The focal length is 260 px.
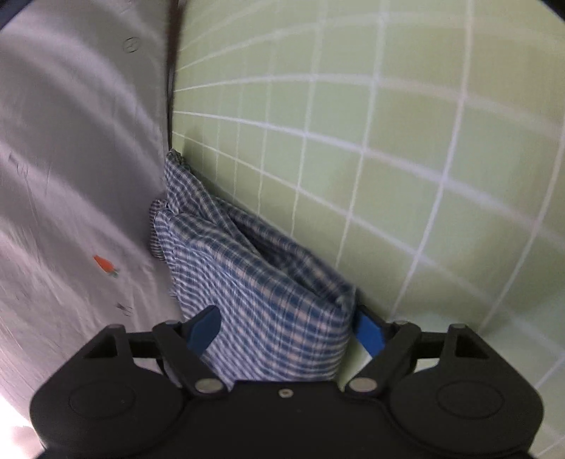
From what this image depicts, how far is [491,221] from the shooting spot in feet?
0.223

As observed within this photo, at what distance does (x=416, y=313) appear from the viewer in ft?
0.344

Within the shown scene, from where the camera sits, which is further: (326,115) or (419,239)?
(326,115)

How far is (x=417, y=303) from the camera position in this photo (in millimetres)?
103

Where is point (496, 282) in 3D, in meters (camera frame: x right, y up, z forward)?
(0.073, -0.013, 0.070)

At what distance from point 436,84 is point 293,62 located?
8.7 centimetres

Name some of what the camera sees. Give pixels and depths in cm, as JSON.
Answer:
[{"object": "white cloth", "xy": [71, 177], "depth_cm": 31.2}, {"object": "green sheet", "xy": [424, 159], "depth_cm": 8.4}]

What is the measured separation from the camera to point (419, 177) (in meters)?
0.088

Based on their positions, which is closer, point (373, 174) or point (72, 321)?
point (373, 174)

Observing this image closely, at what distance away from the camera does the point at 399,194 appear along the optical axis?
0.323ft

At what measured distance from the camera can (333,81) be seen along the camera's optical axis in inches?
4.21

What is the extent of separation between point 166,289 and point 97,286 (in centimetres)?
15.8

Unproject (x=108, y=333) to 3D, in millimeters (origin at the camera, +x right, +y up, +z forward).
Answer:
(-62, -30, 72)

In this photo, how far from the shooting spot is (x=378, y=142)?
0.325 ft

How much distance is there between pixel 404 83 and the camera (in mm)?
79

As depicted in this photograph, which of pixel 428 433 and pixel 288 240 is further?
pixel 288 240

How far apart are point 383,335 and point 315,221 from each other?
0.075 m

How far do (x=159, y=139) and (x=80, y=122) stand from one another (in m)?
0.147
